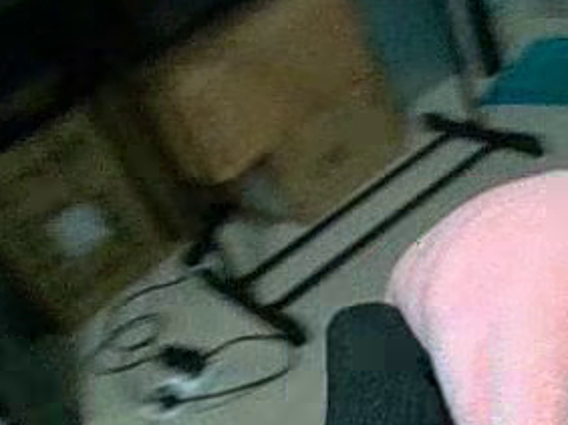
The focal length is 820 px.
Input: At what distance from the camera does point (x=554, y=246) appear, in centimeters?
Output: 6.8 centimeters
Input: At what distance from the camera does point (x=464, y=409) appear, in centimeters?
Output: 6.3 centimeters
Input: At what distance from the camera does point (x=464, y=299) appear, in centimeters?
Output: 6.9 centimeters
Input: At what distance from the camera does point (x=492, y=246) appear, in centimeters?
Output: 7.2 centimeters
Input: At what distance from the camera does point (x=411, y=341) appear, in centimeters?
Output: 7.3 centimeters
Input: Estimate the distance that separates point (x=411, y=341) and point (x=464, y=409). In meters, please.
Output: 0.011 meters
